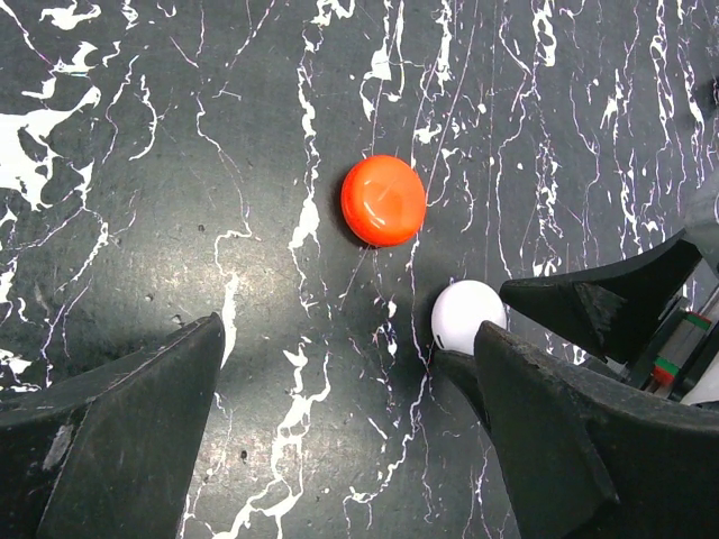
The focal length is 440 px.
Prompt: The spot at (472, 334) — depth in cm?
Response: The camera is 25 cm from the spot at (472, 334).

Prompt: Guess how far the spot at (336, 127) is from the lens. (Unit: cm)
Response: 24 cm, roughly.

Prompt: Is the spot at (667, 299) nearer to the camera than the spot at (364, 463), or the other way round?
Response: The closer one is the spot at (667, 299).

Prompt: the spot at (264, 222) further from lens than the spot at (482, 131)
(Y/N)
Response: N

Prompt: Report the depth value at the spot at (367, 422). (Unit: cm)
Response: It's about 24 cm away.

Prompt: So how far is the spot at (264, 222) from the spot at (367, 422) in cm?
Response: The distance is about 12 cm.

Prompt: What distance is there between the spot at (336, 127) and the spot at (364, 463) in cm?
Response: roughly 18 cm

